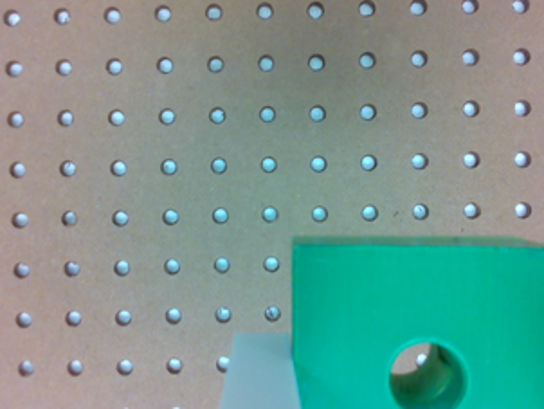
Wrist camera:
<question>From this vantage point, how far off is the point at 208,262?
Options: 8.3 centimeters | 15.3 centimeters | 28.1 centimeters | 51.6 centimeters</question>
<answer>28.1 centimeters</answer>
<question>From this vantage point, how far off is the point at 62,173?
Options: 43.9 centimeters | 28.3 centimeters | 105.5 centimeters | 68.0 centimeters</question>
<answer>28.3 centimeters</answer>
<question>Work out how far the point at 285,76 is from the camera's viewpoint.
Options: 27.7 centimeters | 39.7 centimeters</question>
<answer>27.7 centimeters</answer>
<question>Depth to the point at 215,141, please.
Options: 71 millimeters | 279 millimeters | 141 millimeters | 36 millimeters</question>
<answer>279 millimeters</answer>
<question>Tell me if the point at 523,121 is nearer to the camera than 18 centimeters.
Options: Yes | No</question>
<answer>No</answer>
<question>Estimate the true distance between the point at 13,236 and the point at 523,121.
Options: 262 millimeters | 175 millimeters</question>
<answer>262 millimeters</answer>
